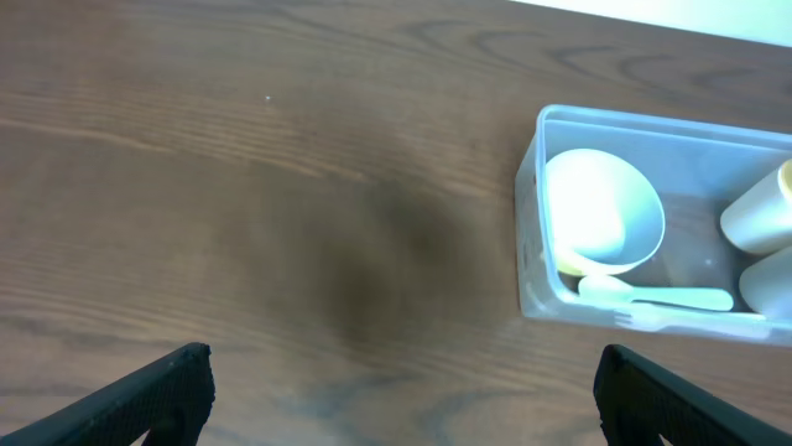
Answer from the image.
Measured at the fingertips, my distance to the container at (702, 161) is 44.3 cm.
